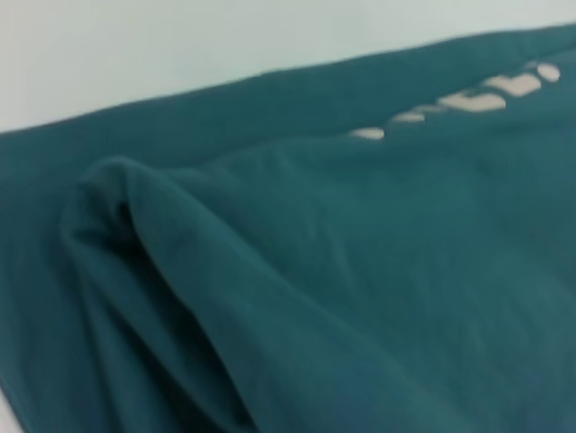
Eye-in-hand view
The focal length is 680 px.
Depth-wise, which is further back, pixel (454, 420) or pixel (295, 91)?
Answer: Pixel (295, 91).
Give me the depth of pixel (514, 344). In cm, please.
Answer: 27.2 cm.
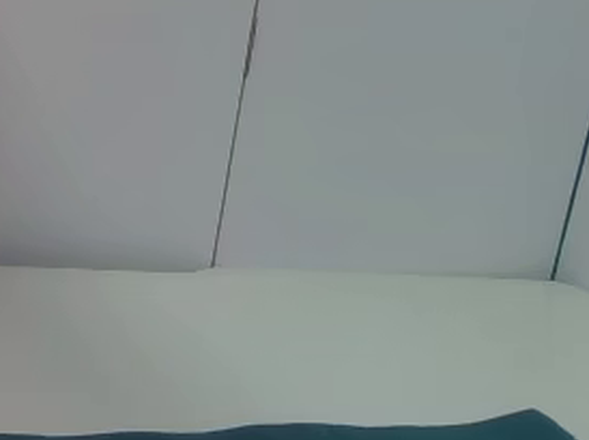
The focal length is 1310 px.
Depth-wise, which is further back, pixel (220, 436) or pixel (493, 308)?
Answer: Pixel (493, 308).
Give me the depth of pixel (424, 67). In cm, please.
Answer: 109.8 cm.
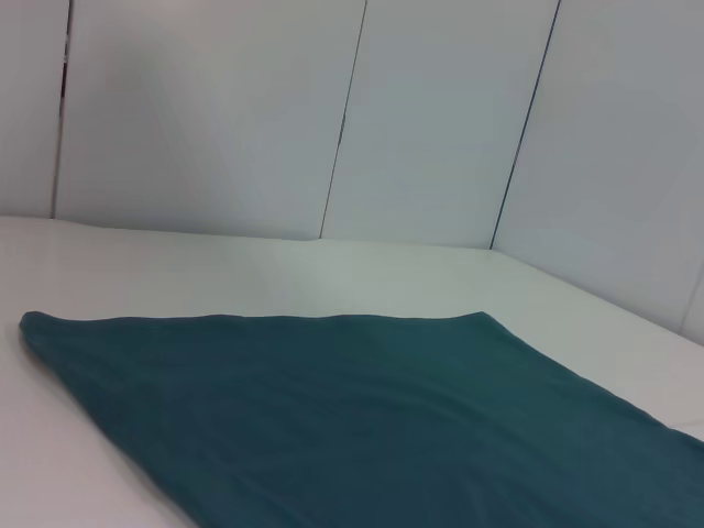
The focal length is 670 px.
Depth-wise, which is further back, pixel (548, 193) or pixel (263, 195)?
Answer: Pixel (548, 193).
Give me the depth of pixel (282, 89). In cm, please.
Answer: 95.5 cm.
